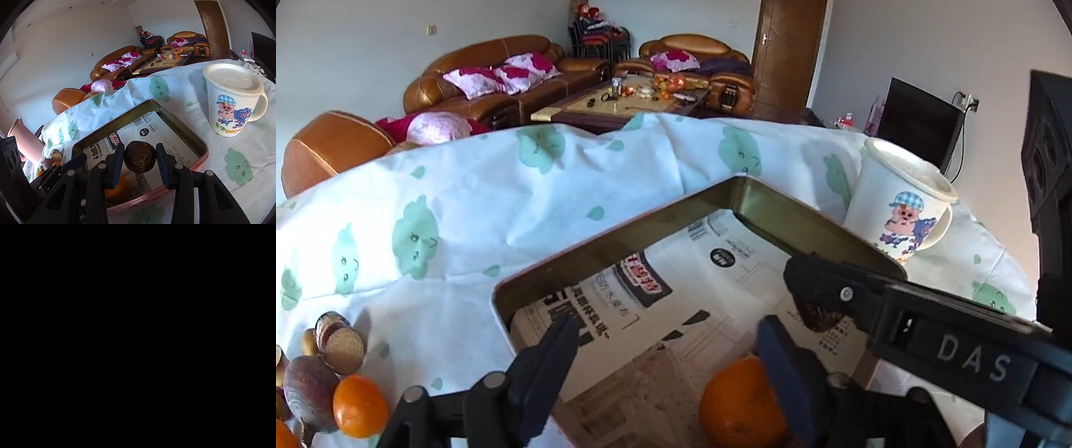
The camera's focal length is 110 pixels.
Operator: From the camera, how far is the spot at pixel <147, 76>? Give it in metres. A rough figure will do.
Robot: The distance from the camera to the spot at pixel <147, 76> is 0.24 m.
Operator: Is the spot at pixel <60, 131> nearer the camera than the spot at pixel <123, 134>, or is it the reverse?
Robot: Between the spot at pixel <60, 131> and the spot at pixel <123, 134>, the one more in the foreground is the spot at pixel <123, 134>.
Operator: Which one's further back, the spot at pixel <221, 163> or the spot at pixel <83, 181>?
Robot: Between the spot at pixel <83, 181> and the spot at pixel <221, 163>, the one that lies farther from the camera is the spot at pixel <221, 163>.
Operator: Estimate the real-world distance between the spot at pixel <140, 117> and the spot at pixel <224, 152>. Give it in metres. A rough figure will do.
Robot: Going straight from the spot at pixel <140, 117> to the spot at pixel <224, 152> covers 0.18 m.
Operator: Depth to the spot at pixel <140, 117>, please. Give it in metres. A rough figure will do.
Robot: Measured from the camera, the spot at pixel <140, 117> is 0.23 m away.
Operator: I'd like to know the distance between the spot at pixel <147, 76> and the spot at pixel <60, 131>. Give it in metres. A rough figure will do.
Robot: The Euclidean distance from the spot at pixel <147, 76> to the spot at pixel <60, 131> measures 0.35 m.
